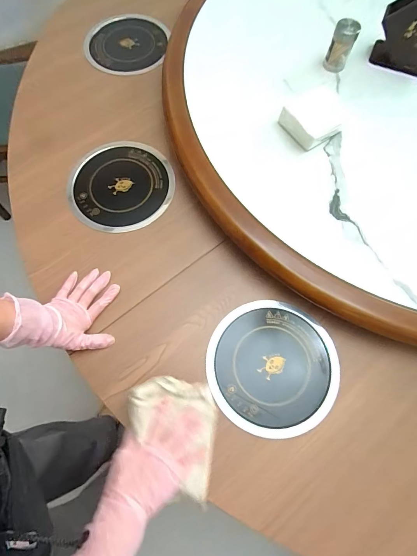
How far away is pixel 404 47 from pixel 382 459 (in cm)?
74.0

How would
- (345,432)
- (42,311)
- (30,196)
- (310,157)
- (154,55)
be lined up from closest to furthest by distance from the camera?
(42,311)
(345,432)
(310,157)
(30,196)
(154,55)

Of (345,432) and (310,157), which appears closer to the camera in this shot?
(345,432)

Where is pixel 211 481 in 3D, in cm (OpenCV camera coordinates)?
(0.5, 31.0, 46.5)

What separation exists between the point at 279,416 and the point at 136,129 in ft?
2.140

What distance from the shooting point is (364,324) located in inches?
19.36

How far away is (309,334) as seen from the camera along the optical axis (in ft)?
1.758

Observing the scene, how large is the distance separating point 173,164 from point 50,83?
0.416 meters

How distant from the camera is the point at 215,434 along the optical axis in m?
0.484

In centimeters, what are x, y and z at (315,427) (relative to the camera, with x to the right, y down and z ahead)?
(17.2, 23.9, 48.9)

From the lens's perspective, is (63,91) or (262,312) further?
(63,91)

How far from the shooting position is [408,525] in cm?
45.0

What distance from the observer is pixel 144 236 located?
60.3 cm

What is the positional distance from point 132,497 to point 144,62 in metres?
0.877

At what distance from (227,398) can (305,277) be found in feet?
0.772

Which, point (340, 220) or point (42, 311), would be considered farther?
point (340, 220)

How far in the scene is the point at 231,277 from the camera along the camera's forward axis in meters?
0.570

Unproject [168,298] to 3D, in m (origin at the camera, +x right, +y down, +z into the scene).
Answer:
(-0.074, 0.037, 0.561)

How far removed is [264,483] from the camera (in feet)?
1.529

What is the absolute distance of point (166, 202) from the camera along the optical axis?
61.9 centimetres

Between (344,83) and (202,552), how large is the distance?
166.6 centimetres

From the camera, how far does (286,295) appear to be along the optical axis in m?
0.557

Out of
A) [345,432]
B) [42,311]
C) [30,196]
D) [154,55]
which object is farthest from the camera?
[154,55]
